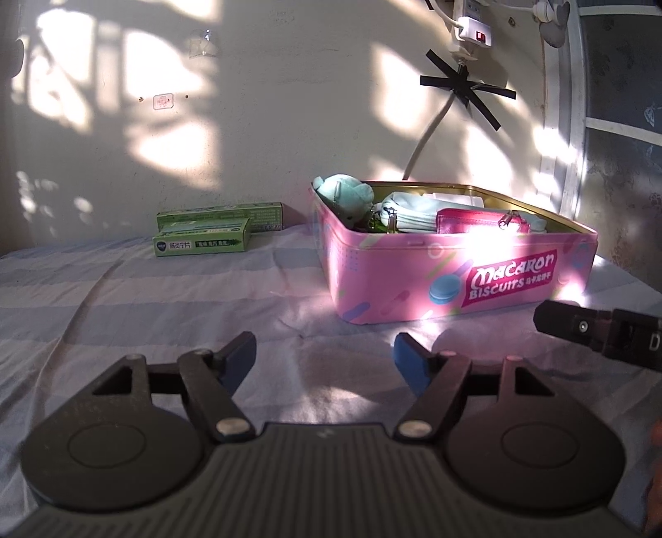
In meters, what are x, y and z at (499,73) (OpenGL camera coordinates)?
(0.347, 0.379, -0.447)

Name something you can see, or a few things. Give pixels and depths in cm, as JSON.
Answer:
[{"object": "magenta zip pouch", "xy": [475, 219], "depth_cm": 27.6}, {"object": "striped bed sheet", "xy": [123, 298], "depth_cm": 25.8}, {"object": "pale blue pouch", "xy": [413, 213], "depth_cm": 32.9}, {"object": "teal plush toy", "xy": [343, 194], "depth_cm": 37.4}]

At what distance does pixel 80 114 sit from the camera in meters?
0.342

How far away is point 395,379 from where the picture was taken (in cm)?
17.7

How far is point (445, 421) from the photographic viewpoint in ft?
0.207

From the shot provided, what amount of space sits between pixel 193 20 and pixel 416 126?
0.408 meters

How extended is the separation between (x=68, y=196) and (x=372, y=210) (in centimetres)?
51.0

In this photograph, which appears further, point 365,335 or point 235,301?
point 235,301

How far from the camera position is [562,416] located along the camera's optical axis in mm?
51

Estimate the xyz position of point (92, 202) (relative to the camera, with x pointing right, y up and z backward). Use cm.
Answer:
(-39.5, 10.9, -41.0)

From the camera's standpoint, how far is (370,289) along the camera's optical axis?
21.8 cm

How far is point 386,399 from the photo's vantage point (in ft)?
0.530

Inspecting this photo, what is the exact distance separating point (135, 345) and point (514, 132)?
70.4 centimetres

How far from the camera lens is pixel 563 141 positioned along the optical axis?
1.584 ft

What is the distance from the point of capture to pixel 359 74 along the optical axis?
41.8cm

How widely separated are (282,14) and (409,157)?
0.322m

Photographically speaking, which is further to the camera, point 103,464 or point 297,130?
point 297,130

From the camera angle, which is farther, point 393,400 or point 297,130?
point 297,130
